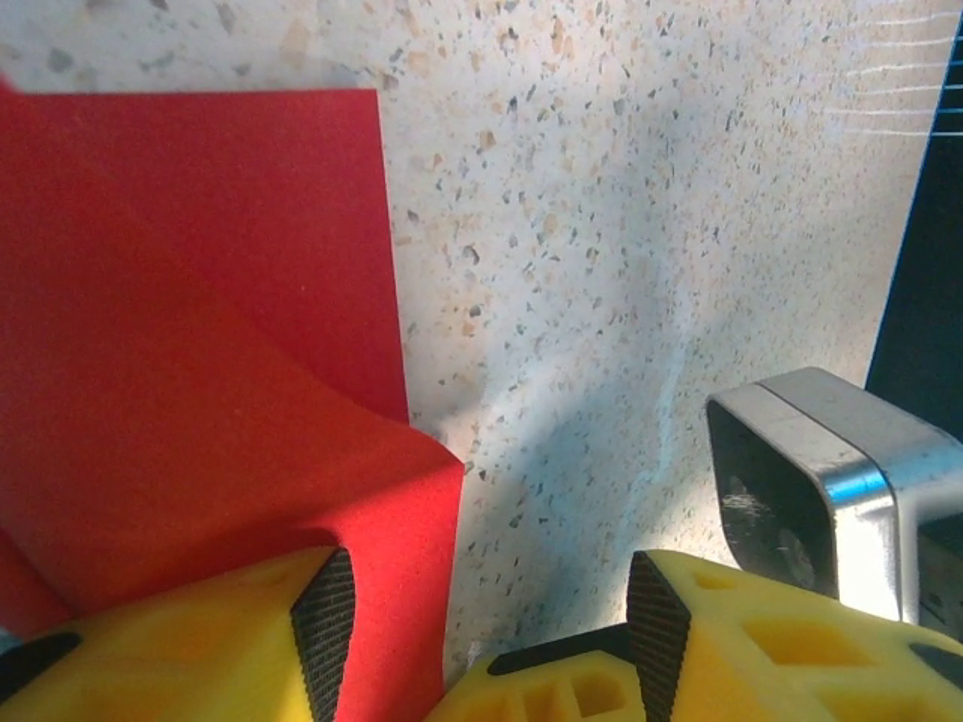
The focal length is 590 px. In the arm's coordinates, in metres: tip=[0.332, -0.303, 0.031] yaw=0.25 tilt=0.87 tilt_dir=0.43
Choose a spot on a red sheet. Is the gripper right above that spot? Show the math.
Red sheet: pixel (175, 455)
Going straight down, the gripper lands at: (411, 529)
Gap right in the image ≈ -0.036 m
Gap up in the image ≈ 0.030 m
Image right, in the arm's axes = (cos(yaw), sin(yaw)) = (cos(0.25), sin(0.25)) = (0.969, 0.247)
Image up, in the arm's axes = (-sin(yaw), cos(yaw)) = (-0.247, 0.969)
Move = gap right × image right + gap up × image up = -0.036 × (0.969, 0.247) + 0.030 × (-0.247, 0.969) = (-0.042, 0.020) m
Goal = tip + move = (0.332, -0.303) + (-0.042, 0.020) = (0.290, -0.283) m
Length of the move = √((-0.042)² + 0.020²) = 0.047 m
Lined up (within 0.02 m)? 0.047 ≥ 0.02, so no
